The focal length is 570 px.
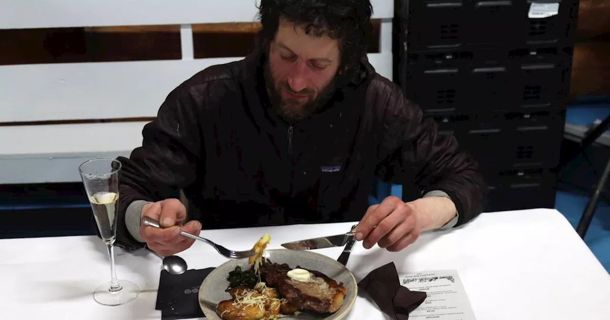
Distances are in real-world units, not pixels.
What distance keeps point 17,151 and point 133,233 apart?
1.69m

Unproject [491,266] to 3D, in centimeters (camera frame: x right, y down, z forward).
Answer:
(39, 22, 117)

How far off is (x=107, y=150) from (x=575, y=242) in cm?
204

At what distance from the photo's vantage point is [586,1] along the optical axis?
3.25m

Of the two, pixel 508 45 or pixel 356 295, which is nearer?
pixel 356 295

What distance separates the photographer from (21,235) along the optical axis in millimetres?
2547

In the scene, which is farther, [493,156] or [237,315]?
[493,156]

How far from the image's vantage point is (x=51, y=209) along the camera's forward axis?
9.16 ft

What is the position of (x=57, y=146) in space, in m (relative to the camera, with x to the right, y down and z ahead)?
(-1.13, -0.06, 2.60)

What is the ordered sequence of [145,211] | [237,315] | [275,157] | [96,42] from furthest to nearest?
[96,42] → [275,157] → [145,211] → [237,315]

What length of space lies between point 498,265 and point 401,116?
1.72ft

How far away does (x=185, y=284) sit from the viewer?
3.64 ft

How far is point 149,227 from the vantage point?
1.09 m

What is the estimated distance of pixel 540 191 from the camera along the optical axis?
267 centimetres

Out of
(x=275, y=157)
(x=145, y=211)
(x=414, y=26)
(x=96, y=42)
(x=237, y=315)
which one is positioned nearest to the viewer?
(x=237, y=315)

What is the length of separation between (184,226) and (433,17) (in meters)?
1.61

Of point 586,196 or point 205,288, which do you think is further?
point 586,196

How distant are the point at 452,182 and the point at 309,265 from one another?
1.61 ft

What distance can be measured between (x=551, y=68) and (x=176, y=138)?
176 cm

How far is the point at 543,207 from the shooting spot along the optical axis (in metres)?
2.72

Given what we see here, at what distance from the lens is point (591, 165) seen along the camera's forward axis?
3.04m

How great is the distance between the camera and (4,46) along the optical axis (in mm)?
2789

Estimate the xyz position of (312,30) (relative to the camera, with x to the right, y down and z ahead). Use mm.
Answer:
(18, -295, 1291)
